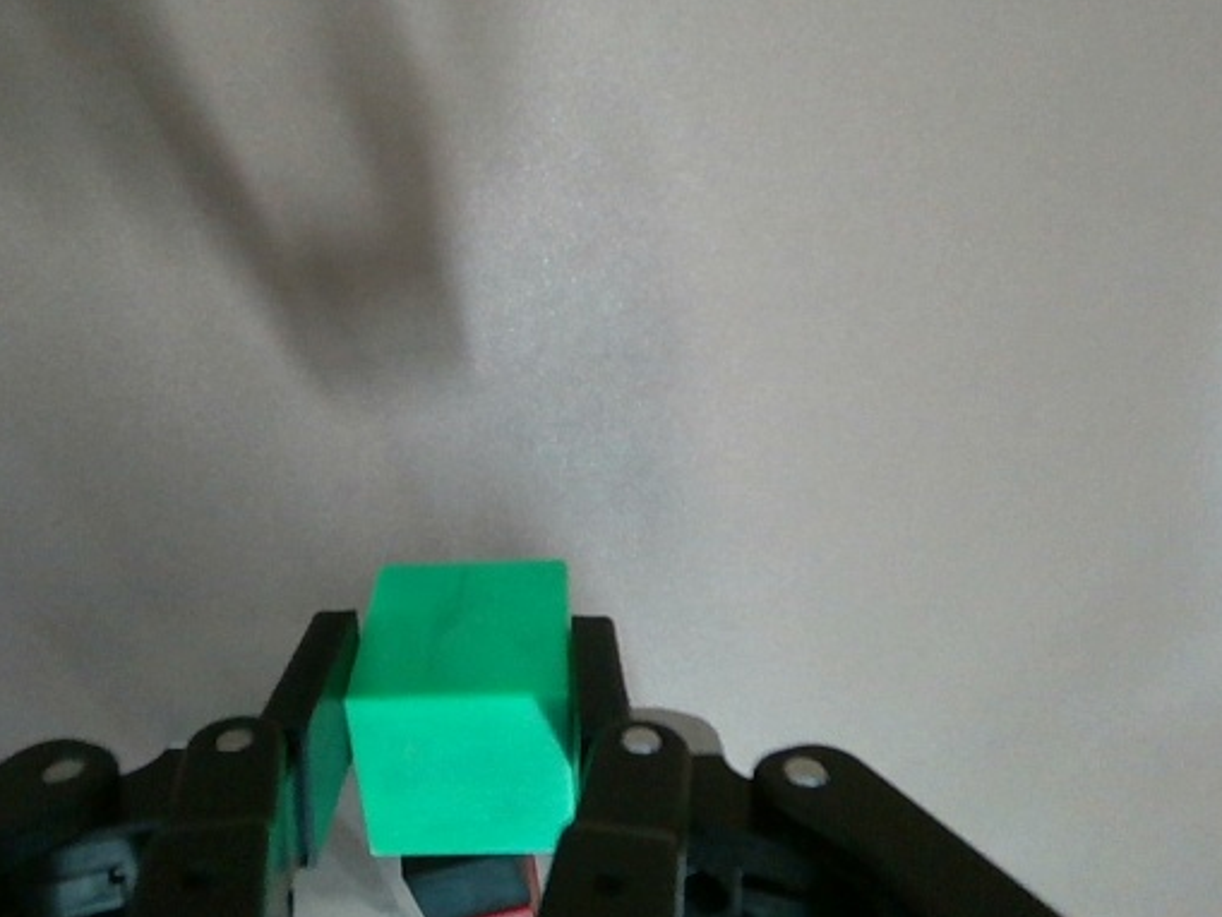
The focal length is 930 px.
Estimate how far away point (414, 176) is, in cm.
20.4
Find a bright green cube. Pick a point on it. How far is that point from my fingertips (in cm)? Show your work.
Where the fingertips would meet: at (462, 707), depth ≈ 16.4 cm
Bright green cube: at (457, 704), depth ≈ 12.9 cm
Ahead = object depth - fingertip depth = 12.9 - 16.4 = -3.5 cm
Right of the fingertips ≈ 0.1 cm
Down from the fingertips ≈ -1.4 cm
Straight-line distance = √(ahead² + right² + down²) = √((-3.5)² + 0.1² + (-1.4)²) = 3.8 cm
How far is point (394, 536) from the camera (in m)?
0.259
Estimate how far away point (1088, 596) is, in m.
0.304
